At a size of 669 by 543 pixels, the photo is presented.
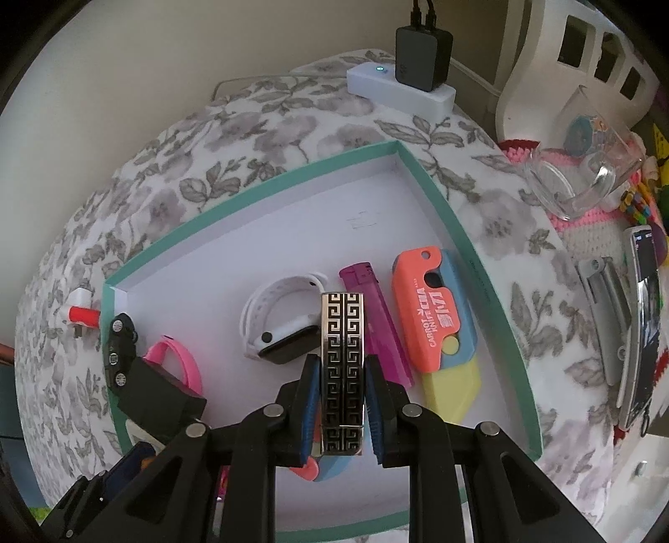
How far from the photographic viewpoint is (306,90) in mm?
245

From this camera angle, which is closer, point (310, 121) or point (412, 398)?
point (412, 398)

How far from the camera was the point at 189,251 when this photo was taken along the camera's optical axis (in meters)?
0.19

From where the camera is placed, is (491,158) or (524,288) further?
(491,158)

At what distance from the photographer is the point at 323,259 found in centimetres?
17.3

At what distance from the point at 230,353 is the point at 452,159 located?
238 mm

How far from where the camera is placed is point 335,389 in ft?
0.37

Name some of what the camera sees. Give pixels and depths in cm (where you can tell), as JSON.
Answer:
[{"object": "black charger", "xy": [422, 57]}, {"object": "white power strip", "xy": [402, 90], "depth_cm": 18.9}, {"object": "white smartwatch", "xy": [280, 324]}, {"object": "phone", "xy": [642, 326]}, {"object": "orange carrot knife", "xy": [435, 311], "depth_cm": 13.1}, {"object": "teal-rimmed white tray", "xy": [473, 251], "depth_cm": 13.3}]

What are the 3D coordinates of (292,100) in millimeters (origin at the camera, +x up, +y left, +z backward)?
(231, 55, -239)

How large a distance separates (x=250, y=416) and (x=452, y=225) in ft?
0.48

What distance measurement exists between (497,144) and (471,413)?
0.25 metres

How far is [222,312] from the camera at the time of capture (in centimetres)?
17.4

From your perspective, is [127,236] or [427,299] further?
[127,236]

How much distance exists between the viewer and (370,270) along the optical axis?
0.16 m

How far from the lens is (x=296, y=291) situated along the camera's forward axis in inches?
6.68

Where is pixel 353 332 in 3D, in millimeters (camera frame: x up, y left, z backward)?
(-18, -7, -120)

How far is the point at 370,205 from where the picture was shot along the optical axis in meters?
0.18

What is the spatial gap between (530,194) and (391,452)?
0.755ft
